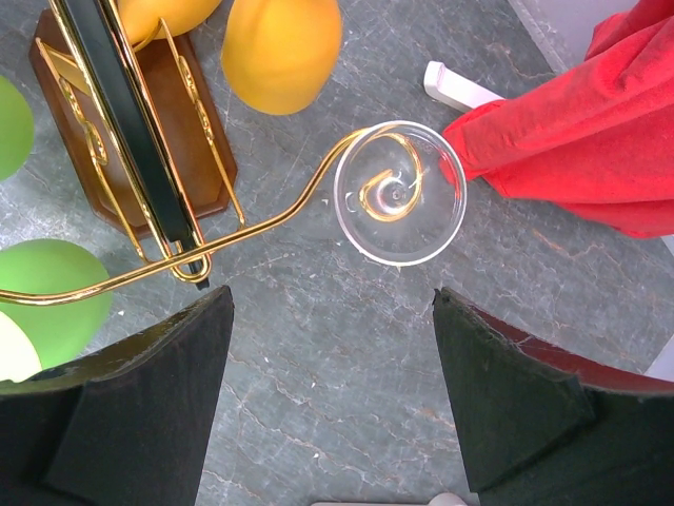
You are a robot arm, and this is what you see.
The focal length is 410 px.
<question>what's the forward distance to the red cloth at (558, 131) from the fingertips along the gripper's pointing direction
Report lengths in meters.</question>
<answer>about 0.187 m</answer>
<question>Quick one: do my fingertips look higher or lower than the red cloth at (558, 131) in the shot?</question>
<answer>lower</answer>
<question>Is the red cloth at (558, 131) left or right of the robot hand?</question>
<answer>right</answer>
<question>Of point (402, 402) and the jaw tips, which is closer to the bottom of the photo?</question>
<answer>point (402, 402)</answer>
